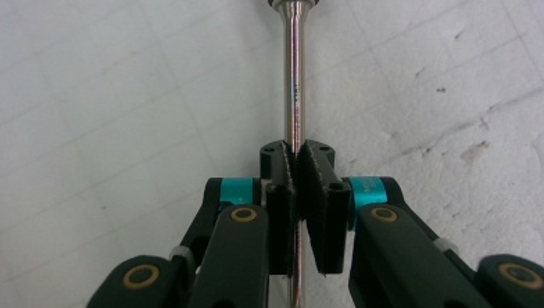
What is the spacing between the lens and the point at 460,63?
0.108 metres

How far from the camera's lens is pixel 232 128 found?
0.372ft

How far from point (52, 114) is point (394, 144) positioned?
5.24 inches

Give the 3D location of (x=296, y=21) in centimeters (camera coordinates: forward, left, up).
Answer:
(9.1, -0.7, 4.0)

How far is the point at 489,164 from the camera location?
108 millimetres

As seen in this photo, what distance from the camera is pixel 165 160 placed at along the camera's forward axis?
0.115 metres

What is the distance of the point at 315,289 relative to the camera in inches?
4.14

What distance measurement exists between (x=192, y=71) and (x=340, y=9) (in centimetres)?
6.0

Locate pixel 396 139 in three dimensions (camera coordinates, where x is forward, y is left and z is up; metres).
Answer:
(0.110, -0.045, 0.005)

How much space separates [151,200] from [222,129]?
3.9cm

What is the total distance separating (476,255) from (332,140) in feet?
0.213

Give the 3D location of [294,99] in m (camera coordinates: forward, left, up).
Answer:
(0.099, -0.007, 0.018)

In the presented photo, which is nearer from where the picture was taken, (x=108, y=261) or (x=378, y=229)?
(x=378, y=229)

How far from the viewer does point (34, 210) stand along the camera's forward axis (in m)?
0.118

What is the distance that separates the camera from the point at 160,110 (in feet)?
0.377

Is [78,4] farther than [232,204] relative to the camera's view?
Yes

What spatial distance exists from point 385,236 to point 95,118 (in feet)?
0.368

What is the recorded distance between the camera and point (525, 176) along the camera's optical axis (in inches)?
4.20

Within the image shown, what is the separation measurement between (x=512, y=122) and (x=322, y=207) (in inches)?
3.26

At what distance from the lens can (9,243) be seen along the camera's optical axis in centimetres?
11.9
